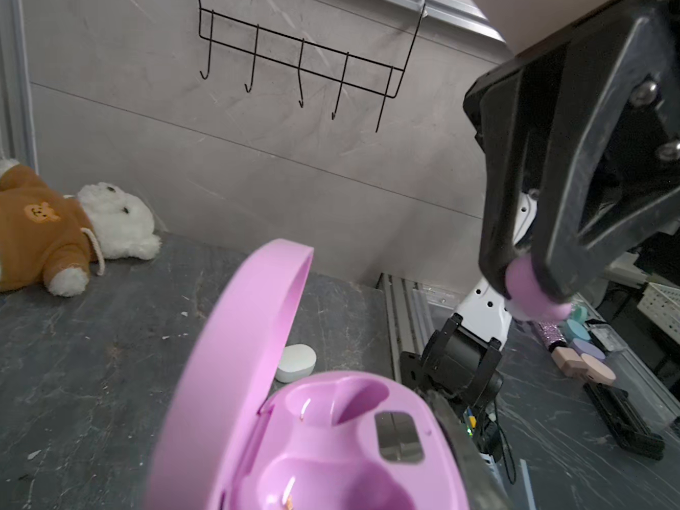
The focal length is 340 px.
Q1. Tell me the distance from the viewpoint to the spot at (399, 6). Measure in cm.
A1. 51 centimeters.

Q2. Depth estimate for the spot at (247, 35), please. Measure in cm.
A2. 54 centimeters.

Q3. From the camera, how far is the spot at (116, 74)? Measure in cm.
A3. 59 centimeters.

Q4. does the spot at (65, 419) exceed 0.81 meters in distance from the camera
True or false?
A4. False.

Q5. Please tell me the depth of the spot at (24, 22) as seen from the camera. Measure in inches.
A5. 22 inches.

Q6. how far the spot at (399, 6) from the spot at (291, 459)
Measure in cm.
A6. 61 centimeters.

